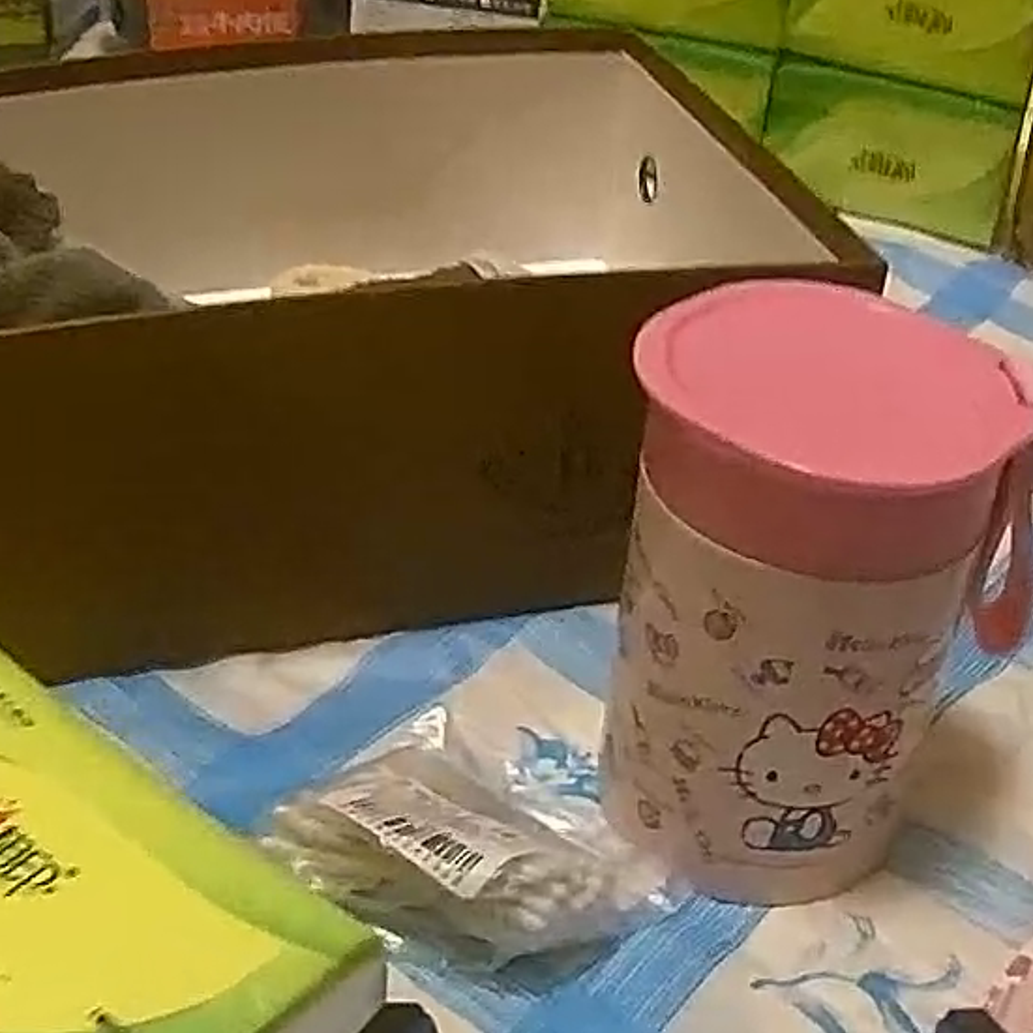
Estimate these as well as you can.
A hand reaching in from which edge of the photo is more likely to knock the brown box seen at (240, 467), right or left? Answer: Left
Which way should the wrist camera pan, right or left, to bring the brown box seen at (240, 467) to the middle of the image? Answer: Left
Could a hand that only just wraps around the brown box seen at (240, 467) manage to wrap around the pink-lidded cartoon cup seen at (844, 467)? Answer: Yes
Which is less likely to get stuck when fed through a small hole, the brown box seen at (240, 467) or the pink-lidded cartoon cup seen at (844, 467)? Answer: The pink-lidded cartoon cup
